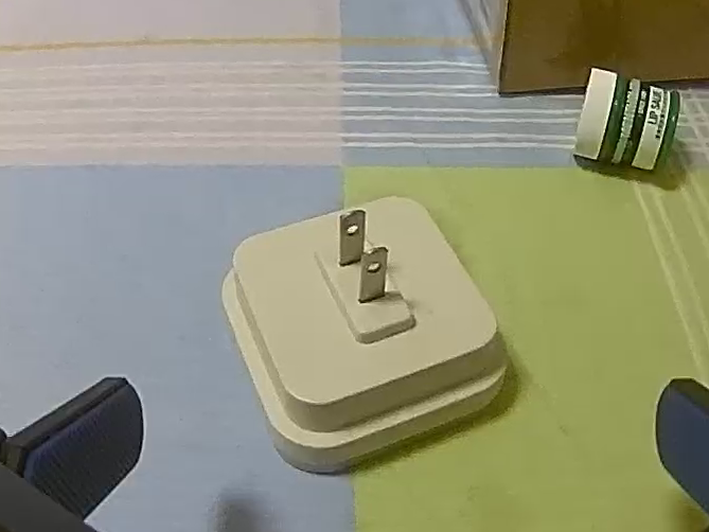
- object width the white charger block at (349,378): 6.0 cm
- the white charger block at (349,378) observed depth: 17.8 cm
